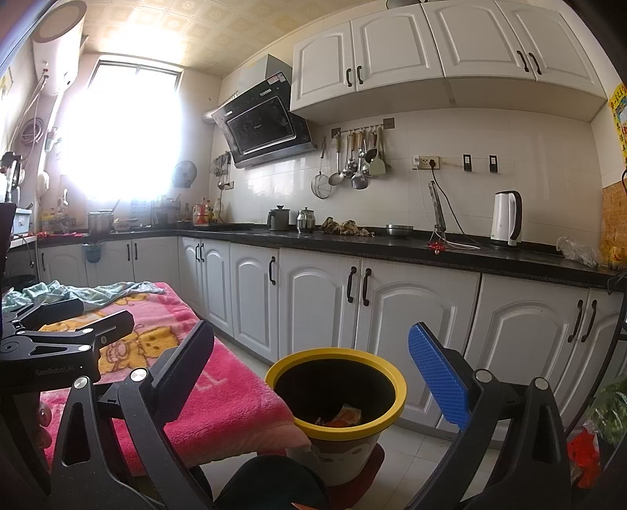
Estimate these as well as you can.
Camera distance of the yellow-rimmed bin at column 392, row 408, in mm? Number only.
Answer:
328
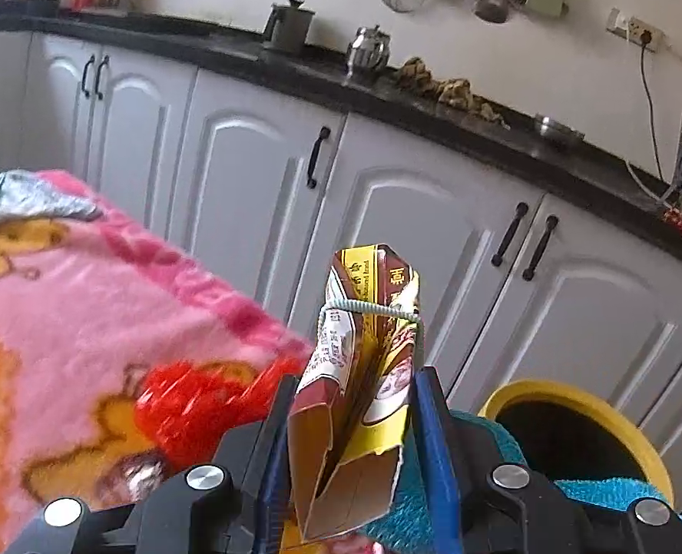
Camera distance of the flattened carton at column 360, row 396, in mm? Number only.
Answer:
104
